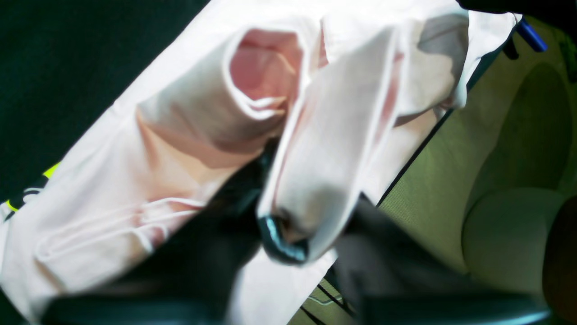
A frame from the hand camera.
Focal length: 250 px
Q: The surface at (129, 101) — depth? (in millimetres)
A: 148 millimetres.
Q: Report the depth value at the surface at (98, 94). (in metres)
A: 0.145 metres.
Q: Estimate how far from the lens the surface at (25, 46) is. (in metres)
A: 0.134 metres.
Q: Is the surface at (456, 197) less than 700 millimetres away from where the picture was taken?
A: No.
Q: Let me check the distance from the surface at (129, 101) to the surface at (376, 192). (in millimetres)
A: 188 millimetres.
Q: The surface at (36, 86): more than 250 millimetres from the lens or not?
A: No.
